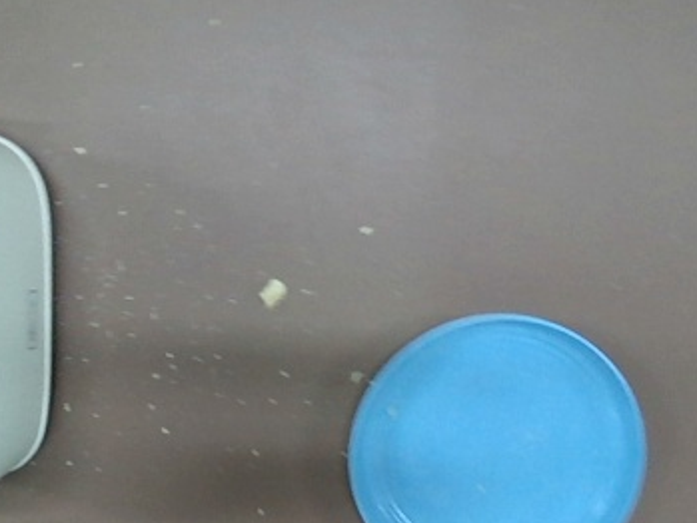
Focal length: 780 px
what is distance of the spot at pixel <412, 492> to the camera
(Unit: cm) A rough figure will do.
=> Somewhere near 53cm.
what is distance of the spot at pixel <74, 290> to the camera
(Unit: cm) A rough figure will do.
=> Somewhere near 52cm.
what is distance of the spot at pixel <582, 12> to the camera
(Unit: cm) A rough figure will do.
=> Somewhere near 52cm.
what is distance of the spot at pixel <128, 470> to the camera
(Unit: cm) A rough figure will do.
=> Somewhere near 53cm.
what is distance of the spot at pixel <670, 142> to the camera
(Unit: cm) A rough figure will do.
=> Somewhere near 52cm.
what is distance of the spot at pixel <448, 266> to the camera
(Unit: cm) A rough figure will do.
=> Somewhere near 53cm.
